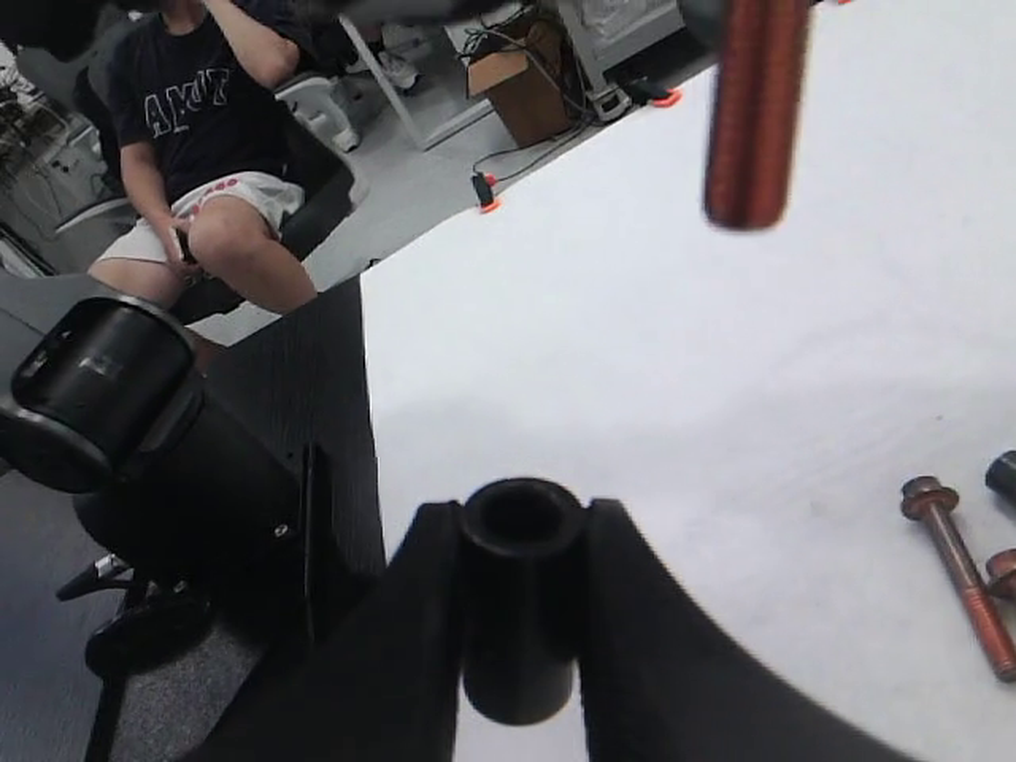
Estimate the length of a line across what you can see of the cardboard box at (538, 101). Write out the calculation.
True span ≈ 29.2 cm
Endpoints: (503, 46), (559, 133)
Apparent span = √((559 - 503)² + (133 - 46)²) = 103 px
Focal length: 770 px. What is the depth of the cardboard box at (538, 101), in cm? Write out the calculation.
Distance from the camera = focal length × true span / apparent span = 770 × 29.2 / 103 = 218.3 cm
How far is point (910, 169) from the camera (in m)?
0.444
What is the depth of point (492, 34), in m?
2.244
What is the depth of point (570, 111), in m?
2.286
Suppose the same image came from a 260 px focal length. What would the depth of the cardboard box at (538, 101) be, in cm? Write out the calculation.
Distance from the camera = focal length × true span / apparent span = 260 × 29.2 / 103 = 73.7 cm
